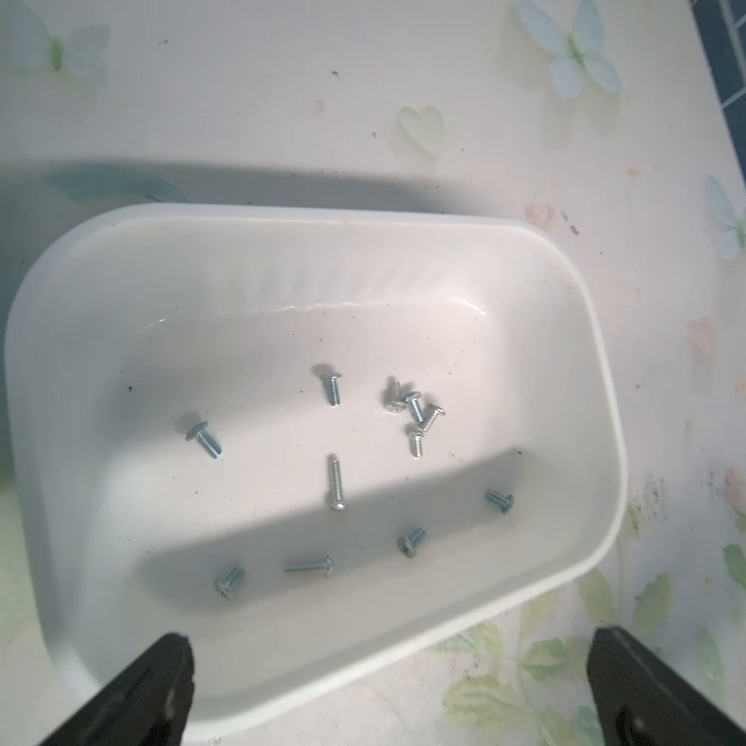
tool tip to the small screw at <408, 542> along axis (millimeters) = 107
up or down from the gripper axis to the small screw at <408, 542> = down
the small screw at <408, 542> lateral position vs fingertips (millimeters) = right by 7
